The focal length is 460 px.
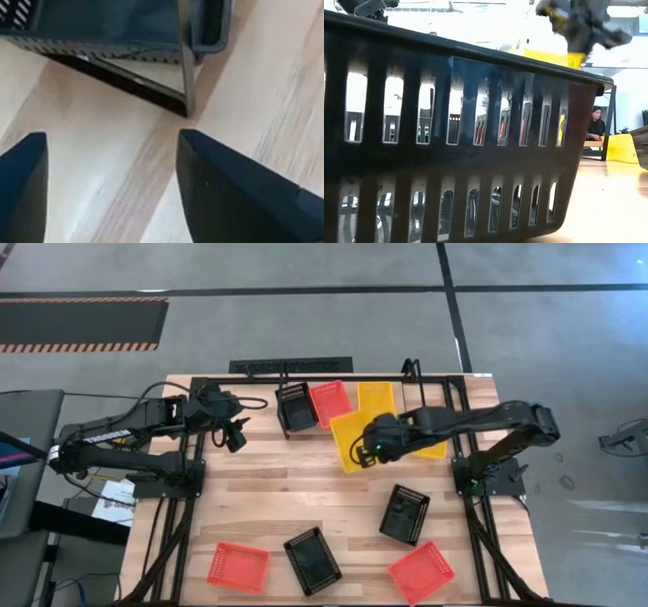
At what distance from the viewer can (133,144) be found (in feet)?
1.149

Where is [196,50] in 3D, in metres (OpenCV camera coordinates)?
(0.018, -0.039, 0.260)

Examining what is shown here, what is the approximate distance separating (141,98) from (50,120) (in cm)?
7.4

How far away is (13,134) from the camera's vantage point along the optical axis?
14.04 inches

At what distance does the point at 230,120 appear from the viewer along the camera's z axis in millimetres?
353

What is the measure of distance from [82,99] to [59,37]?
0.288 ft

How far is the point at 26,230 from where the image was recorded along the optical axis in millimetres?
79

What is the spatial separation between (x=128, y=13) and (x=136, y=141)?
0.096m

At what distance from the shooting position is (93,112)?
0.360 m

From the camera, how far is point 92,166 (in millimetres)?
347

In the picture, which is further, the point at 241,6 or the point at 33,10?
the point at 241,6

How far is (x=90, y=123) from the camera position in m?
0.357

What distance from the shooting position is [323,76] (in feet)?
1.182

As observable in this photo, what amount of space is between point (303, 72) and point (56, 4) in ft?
0.621

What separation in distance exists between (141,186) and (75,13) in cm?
13.7

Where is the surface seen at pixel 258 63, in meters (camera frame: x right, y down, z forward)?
(0.071, -0.044, 0.366)

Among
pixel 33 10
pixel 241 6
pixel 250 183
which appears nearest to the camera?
pixel 250 183

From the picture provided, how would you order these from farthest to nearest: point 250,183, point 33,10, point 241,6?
point 241,6 > point 33,10 > point 250,183

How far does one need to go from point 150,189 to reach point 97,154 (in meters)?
0.046

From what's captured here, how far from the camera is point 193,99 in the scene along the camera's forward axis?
332mm

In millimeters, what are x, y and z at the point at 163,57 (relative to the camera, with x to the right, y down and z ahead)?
(0, -39, 290)

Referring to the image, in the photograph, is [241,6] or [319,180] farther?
[241,6]
